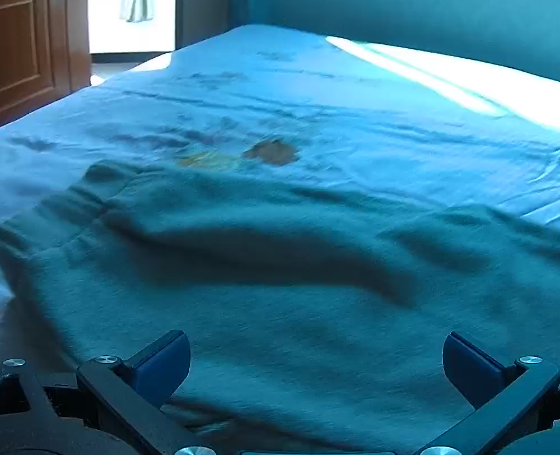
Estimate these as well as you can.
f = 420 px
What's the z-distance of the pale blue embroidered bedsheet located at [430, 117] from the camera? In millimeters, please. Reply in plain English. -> The distance from the camera to the pale blue embroidered bedsheet located at [430, 117] comes out to 573 mm.
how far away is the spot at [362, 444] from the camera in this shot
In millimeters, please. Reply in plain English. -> The depth of the spot at [362, 444] is 160 mm.
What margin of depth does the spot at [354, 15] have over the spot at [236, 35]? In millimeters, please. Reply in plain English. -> Measured from the camera, the spot at [354, 15] sits behind the spot at [236, 35] by 419 mm.
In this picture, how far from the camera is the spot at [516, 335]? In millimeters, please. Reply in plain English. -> The distance between the lens and the spot at [516, 335] is 213 mm.
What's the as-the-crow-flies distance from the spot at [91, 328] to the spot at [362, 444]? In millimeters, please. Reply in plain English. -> The Euclidean distance from the spot at [91, 328] to the spot at [362, 444] measures 145 mm.
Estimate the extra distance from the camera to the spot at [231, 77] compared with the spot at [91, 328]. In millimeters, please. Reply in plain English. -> Seen from the camera, the spot at [231, 77] lies further off than the spot at [91, 328] by about 504 mm.
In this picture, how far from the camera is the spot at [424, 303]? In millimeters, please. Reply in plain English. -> The spot at [424, 303] lies at roughly 235 mm from the camera.
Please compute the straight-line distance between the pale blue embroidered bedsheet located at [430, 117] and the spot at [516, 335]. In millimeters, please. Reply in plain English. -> The distance from the pale blue embroidered bedsheet located at [430, 117] to the spot at [516, 335] is 433 mm.
